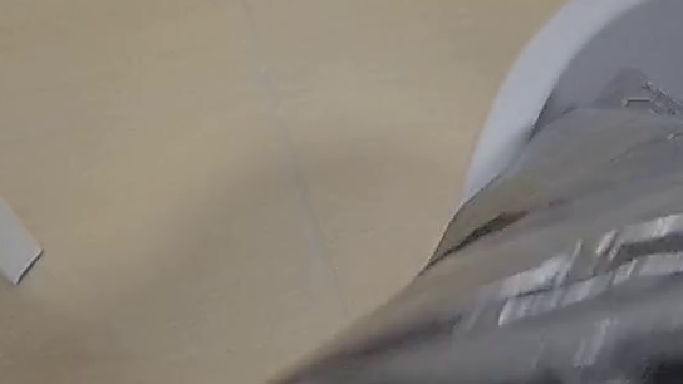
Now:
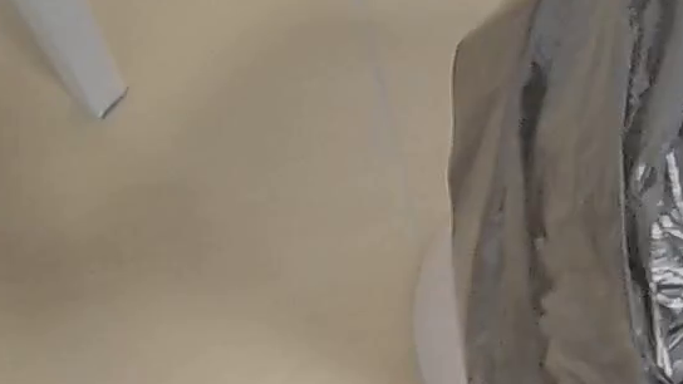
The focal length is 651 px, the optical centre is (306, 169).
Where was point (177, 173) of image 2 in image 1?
[104, 336]
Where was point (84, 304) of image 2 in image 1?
out of view
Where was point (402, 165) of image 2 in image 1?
[342, 298]
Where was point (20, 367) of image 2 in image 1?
out of view
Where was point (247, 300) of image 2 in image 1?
out of view
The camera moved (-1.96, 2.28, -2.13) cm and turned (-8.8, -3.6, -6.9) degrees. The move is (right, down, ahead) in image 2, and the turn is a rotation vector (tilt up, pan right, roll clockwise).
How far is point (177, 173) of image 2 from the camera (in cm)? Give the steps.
Same point in image 1: (104, 336)
Lens distortion: too large to triangulate
Depth by eye ≈ 37.7 cm
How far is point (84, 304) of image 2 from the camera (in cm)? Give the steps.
Same point in image 1: out of view, so can't triangulate
Depth by eye ≈ 34.9 cm
